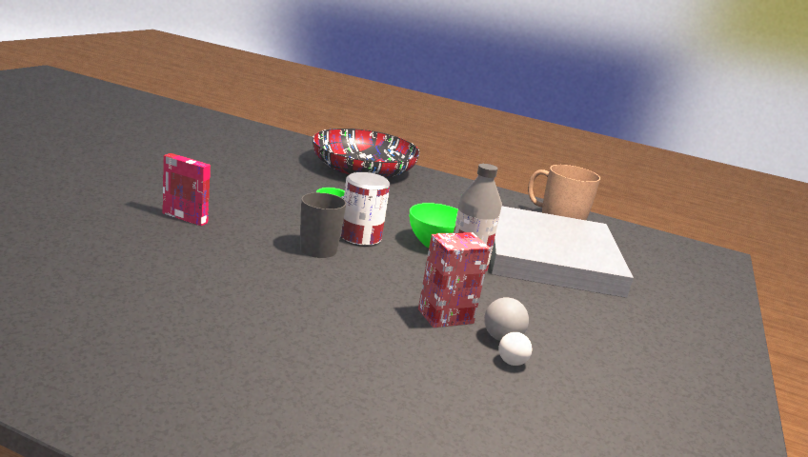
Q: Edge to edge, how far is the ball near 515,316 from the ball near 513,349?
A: 7 mm
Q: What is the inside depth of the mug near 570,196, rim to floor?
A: 112 mm
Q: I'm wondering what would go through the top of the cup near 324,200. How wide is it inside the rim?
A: 68 mm
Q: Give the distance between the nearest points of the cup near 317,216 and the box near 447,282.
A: 188 mm
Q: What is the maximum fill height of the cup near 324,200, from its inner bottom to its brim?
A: 85 mm
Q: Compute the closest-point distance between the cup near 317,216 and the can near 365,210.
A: 22 mm
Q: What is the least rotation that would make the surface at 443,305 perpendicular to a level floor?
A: 0°
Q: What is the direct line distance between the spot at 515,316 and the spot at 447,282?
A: 101 mm
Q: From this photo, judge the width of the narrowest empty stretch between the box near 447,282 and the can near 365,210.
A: 207 mm
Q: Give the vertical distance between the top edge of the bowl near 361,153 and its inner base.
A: 56 mm
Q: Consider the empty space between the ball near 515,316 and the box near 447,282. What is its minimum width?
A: 17 mm
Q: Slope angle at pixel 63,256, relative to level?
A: 0°
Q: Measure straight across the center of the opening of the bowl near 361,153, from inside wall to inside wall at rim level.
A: 233 mm
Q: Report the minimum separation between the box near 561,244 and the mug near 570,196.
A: 7 mm
